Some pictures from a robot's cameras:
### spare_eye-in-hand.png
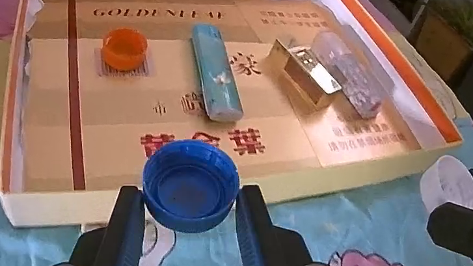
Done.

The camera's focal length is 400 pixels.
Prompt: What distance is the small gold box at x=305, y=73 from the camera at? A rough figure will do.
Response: 283 millimeters

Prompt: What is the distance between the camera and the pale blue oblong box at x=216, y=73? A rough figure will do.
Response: 265 millimeters

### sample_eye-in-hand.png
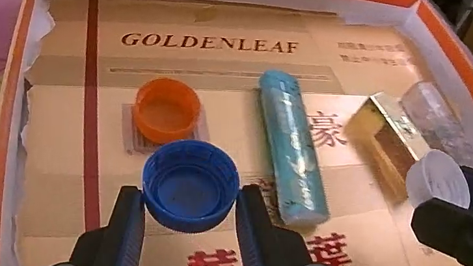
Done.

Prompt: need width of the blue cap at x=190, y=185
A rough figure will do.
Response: 31 millimeters

